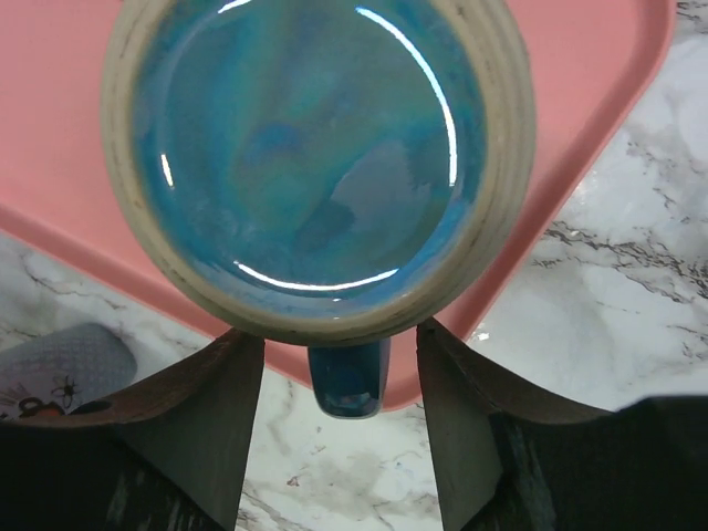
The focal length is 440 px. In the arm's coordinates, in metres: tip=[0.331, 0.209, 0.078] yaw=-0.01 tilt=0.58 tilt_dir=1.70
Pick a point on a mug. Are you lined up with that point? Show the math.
Mug: at (321, 159)
Spot straight below the gripper: (339, 325)
Gap right in the image ≈ 0.005 m (measured parallel to the ground, though from here the point appears left of the landing spot)
Gap up in the image ≈ 0.058 m
Image right, in the arm's axes = (cos(yaw), sin(yaw)) = (cos(-0.01), sin(-0.01)) = (1.000, -0.010)
Image up, in the arm's axes = (-sin(yaw), cos(yaw)) = (0.010, 1.000)
Move = gap right × image right + gap up × image up = 0.005 × (1.000, -0.010) + 0.058 × (0.010, 1.000) = (0.006, 0.058) m
Target = tip + move = (0.331, 0.209) + (0.006, 0.058) = (0.337, 0.267) m
Distance to move = √(0.006² + 0.058²) = 0.058 m
Lined up (within 0.02 m)? 0.058 ≥ 0.02, so no
